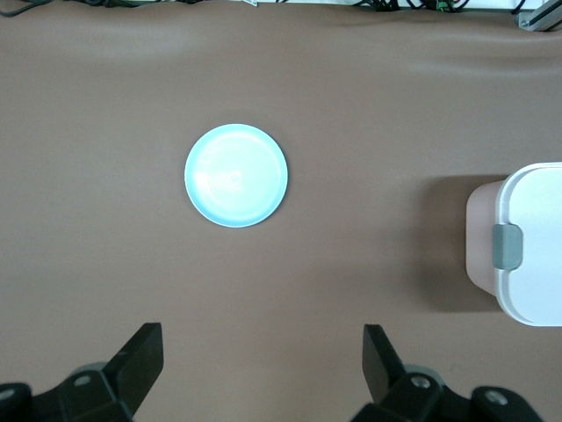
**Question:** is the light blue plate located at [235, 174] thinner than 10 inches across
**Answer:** yes

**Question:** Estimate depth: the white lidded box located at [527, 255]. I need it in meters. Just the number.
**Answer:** 0.48

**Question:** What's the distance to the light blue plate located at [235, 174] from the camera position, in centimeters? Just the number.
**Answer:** 63

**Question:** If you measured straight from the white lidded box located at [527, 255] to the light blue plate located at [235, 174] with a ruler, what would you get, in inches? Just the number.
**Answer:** 19

